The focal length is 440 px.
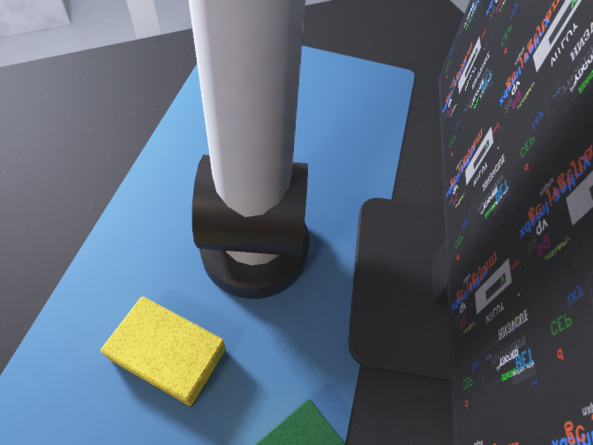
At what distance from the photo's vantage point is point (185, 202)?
0.565 metres

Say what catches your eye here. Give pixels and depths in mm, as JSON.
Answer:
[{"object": "sponge", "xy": [165, 350], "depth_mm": 428}, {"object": "monitor", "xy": [550, 230], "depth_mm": 260}]

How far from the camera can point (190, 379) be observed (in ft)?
1.361

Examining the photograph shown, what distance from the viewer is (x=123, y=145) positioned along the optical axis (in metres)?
0.612

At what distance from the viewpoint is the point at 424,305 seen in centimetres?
49.6

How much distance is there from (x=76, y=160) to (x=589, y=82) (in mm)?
573

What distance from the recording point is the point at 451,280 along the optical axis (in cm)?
41.9

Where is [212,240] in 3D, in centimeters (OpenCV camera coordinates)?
(-8.0, 1.7, 42.3)

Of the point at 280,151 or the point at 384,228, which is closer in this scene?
the point at 280,151

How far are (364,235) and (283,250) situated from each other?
14.7 centimetres

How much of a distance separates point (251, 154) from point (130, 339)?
22.7 centimetres

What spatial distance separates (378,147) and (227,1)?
42.0 cm

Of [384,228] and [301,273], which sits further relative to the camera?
[384,228]

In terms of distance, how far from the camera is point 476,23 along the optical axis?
1.524ft

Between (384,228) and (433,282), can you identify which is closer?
(433,282)

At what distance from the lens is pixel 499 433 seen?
0.929ft

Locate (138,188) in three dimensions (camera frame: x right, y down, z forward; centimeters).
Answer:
(-20.3, -4.4, 57.2)

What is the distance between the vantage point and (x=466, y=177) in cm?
42.2
